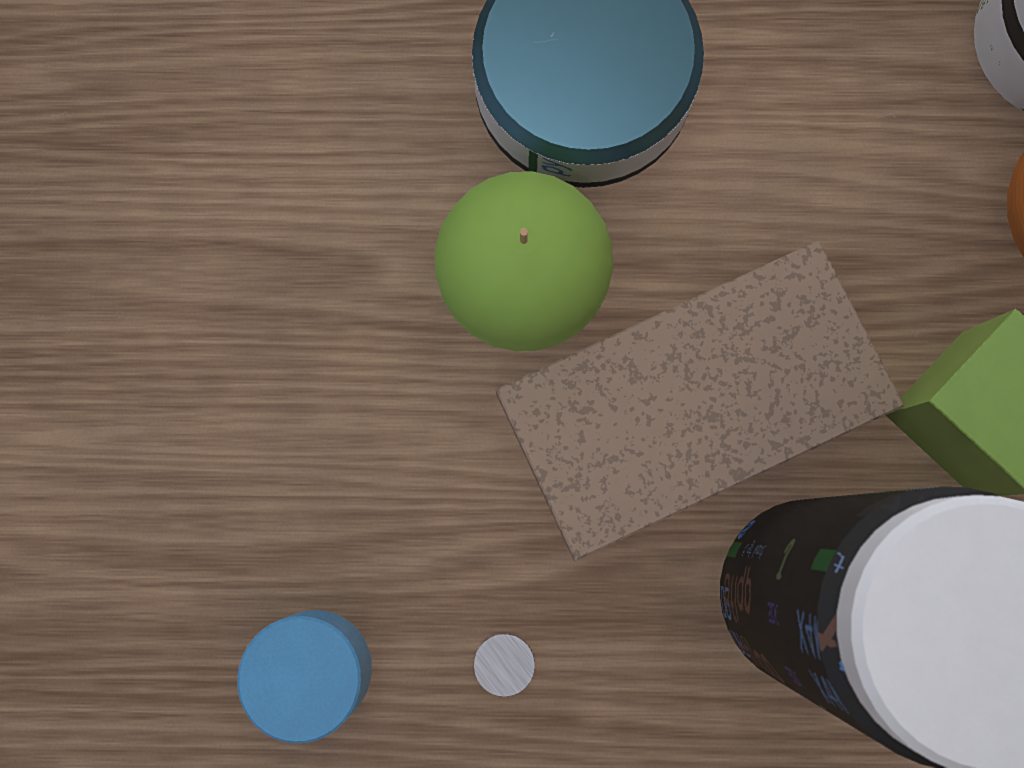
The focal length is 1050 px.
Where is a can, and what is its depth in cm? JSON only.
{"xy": [586, 83], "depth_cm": 37.9}
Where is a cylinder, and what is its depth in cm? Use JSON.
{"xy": [304, 676], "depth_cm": 35.9}
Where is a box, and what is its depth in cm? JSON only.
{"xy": [697, 400], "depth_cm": 37.8}
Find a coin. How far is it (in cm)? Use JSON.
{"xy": [504, 665], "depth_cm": 38.4}
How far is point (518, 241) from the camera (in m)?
0.35
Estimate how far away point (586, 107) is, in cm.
37.8
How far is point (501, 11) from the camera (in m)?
0.38
